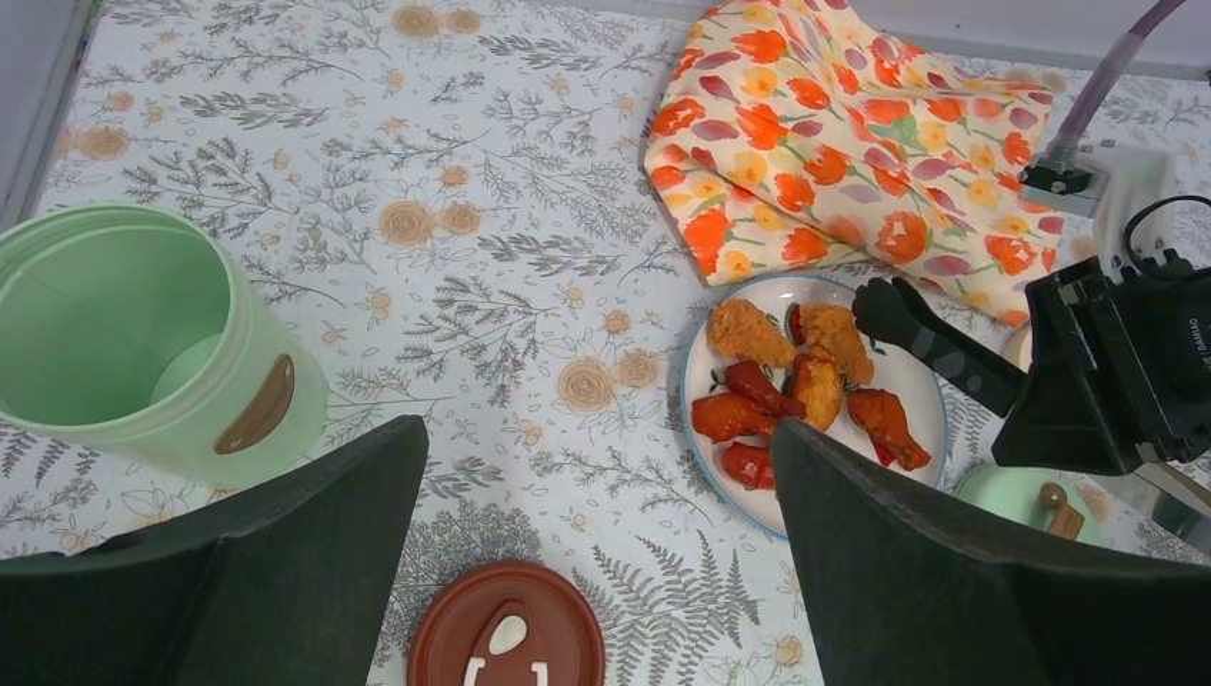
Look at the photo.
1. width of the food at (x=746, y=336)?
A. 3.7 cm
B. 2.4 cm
A
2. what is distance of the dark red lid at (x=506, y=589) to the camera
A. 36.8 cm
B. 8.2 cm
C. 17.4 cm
A
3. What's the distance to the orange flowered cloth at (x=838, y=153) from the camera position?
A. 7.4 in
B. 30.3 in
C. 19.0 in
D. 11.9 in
C
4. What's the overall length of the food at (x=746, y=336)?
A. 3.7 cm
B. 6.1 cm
B
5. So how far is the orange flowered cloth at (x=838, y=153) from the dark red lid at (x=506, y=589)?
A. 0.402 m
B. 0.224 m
A
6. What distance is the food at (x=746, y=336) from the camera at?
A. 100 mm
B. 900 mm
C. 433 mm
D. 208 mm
C
